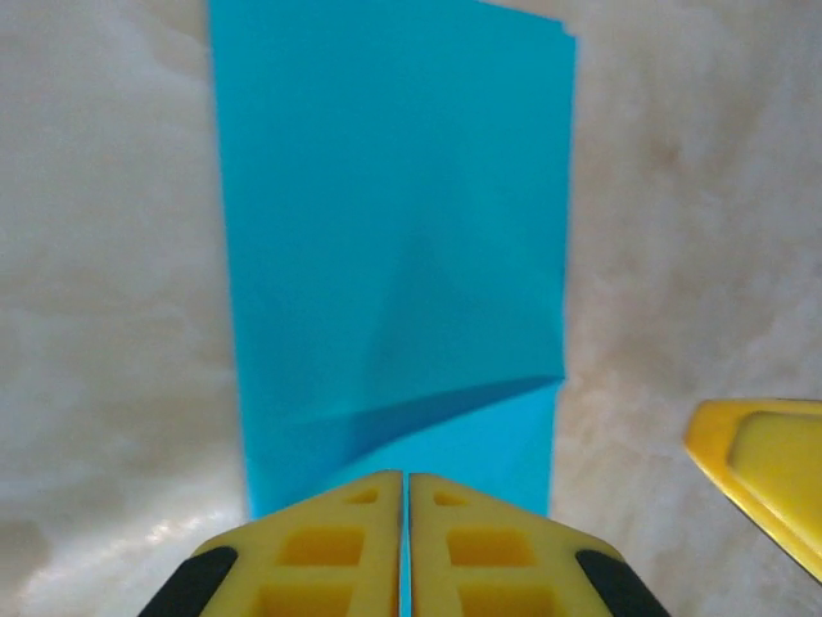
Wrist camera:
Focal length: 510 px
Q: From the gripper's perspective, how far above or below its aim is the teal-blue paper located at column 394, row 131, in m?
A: Approximately 0.059 metres up.
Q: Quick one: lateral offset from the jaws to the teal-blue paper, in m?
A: That's 0.003 metres left.
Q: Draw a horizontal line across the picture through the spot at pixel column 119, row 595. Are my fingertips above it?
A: Yes.
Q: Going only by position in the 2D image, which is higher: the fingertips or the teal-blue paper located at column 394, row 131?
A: In the 2D image, the teal-blue paper located at column 394, row 131 appears higher than the fingertips.
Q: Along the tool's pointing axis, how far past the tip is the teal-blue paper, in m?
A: Something like 0.051 metres.
